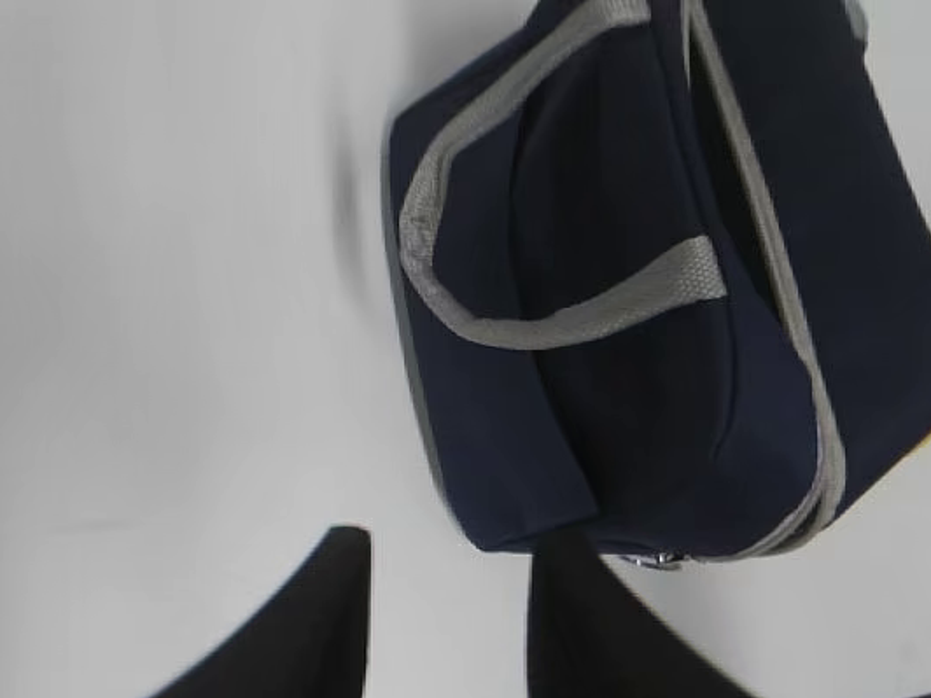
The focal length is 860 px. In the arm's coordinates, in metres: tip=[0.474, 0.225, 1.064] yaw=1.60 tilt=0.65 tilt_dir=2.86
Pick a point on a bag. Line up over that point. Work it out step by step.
Bag: at (671, 298)
Spot straight below the gripper: (301, 618)
Gap right in the picture ≈ 0.102 m
Gap up in the picture ≈ 0.106 m
Picture right, in the arm's axes = (cos(yaw), sin(yaw)) = (cos(1.60), sin(1.60)) = (-0.029, 1.000)
Picture up, in the arm's axes = (-sin(yaw), cos(yaw)) = (-1.000, -0.029)
Move = gap right × picture right + gap up × picture up = 0.102 × (-0.029, 1.000) + 0.106 × (-1.000, -0.029) = (-0.109, 0.099) m
Goal = tip + move = (0.474, 0.225) + (-0.109, 0.099) = (0.365, 0.324) m
Length of the move = √((-0.109)² + 0.099²) = 0.147 m
Lined up before the move (within 0.02 m)? 0.147 ≥ 0.02, so no
